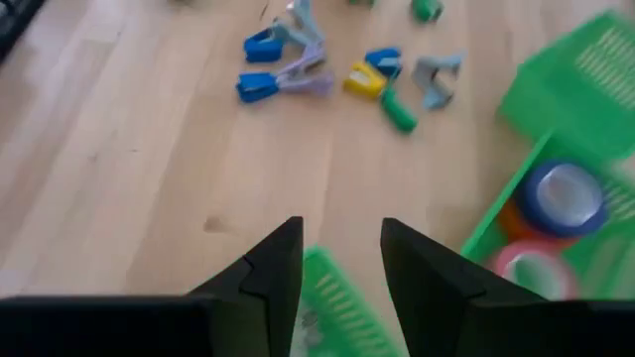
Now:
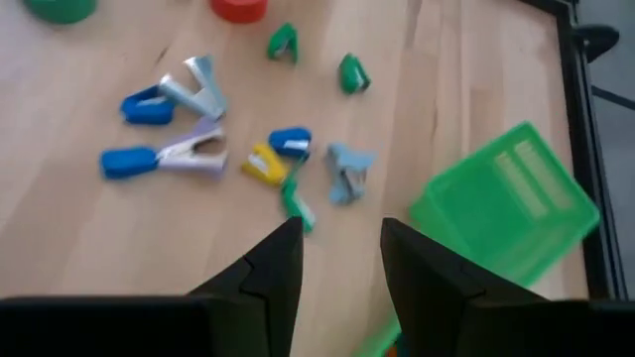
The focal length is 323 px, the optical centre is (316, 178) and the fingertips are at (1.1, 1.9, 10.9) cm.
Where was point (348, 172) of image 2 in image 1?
[440, 72]
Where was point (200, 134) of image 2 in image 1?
[308, 60]
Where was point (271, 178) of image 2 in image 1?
[371, 90]
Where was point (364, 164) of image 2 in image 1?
[456, 61]
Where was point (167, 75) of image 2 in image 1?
[275, 18]
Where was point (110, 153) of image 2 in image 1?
[245, 75]
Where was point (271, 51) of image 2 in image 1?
out of view
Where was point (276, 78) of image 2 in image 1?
[358, 19]
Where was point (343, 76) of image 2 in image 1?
[417, 7]
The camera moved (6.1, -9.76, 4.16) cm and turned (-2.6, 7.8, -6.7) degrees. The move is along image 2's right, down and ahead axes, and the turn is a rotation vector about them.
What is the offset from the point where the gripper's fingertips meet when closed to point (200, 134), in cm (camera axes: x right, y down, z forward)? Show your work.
Match in image 1: (308, 60)
Lens distortion: small
With the camera's turn undone = (308, 60) rotated by (2.6, -7.8, 6.7) degrees = (278, 39)
Disparity in y = 39 - 134 = -95 px
Pixels from centre = 39 - 178 = -139 px
Depth = (focal length * move down - pixels from centre * move ahead) / disparity = (323 * (-9.76) - (-139) * 4.16) / (-95) = (-3152.48 - (-578.24)) / (-95) = -2574.24 / (-95) = 27.1 cm
Right of the camera = (x - centre x) * depth / focal length = (200 - 316) * 27.1 / 323 = -9.7 cm
Down from the camera = (y - centre y) * depth / focal length = (134 - 178) * 27.1 / 323 = -3.7 cm
Offset = (right, down, depth) - fingertips = (-9.7, -3.7, 27.1) - (1.1, 1.9, 10.9) = (-10.8, -5.6, 16.2) cm
Is that point where the fingertips would close? no
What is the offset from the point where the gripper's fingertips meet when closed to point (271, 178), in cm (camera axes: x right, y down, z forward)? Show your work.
Match in image 1: (371, 90)
Lens distortion: small
With the camera's turn undone = (371, 90) rotated by (2.6, -7.8, 6.7) degrees = (338, 80)
Disparity in y = 80 - 178 = -98 px
Pixels from centre = 80 - 178 = -98 px
Depth = (focal length * move down - pixels from centre * move ahead) / disparity = (323 * (-9.76) - (-98) * 4.16) / (-98) = (-3152.48 - (-407.68)) / (-98) = -2744.8 / (-98) = 28.0 cm
Right of the camera = (x - centre x) * depth / focal length = (271 - 316) * 28.0 / 323 = -3.9 cm
Down from the camera = (y - centre y) * depth / focal length = (178 - 178) * 28.0 / 323 = 0.0 cm
Offset = (right, down, depth) - fingertips = (-3.9, 0.0, 28.0) - (1.1, 1.9, 10.9) = (-5.0, -1.9, 17.1) cm
Is that point where the fingertips would close? no
